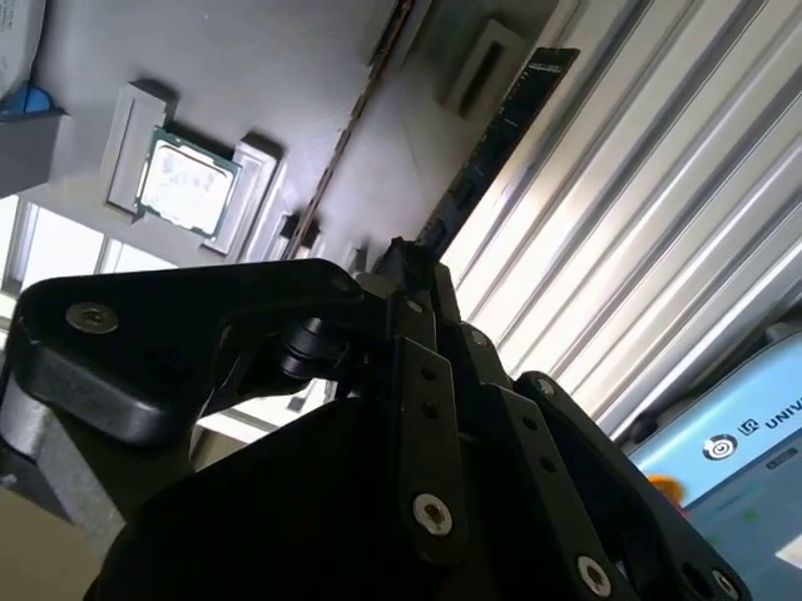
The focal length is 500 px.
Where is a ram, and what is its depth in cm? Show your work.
Pixel: (500, 138)
Opposite edges: (426, 247), (560, 47)
Apparent size = sqrt((560 - 426)^2 + (247 - 47)^2) = 241 px
Physical size ≈ 6.9 cm
Depth = focal length * physical size / apparent size = 500 * 6.9 / 241 = 14.3 cm
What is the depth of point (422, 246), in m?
0.158
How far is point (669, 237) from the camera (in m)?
0.242
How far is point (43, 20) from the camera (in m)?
0.189
